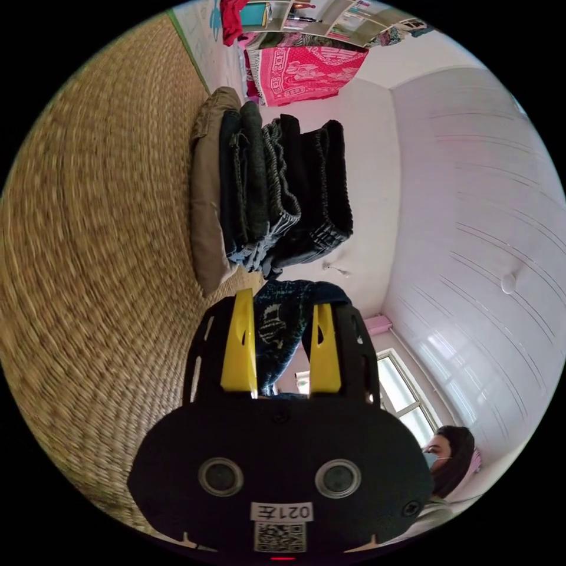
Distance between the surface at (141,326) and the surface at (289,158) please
about 331mm

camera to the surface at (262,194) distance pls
about 246mm

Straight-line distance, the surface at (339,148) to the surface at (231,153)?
about 186mm

